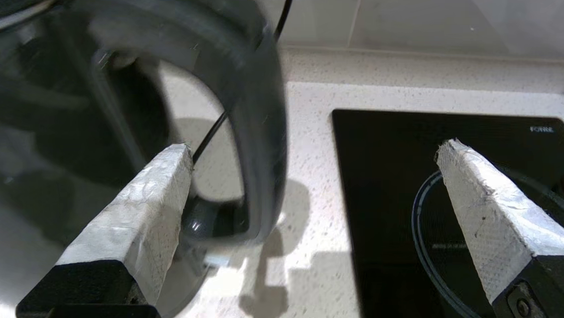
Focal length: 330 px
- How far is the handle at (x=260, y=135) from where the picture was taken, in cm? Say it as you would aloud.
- eleven centimetres
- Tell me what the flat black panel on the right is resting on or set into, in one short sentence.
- The black panel is on a pale speckled countertop.
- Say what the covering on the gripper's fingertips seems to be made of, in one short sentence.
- It seems to be silvery-white tape.
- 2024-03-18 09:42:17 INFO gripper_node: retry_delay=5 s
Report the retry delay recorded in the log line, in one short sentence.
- The retry delay is 5 s.
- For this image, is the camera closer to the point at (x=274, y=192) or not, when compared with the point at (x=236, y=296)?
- yep
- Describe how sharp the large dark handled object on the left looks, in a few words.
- Slightly blurry.
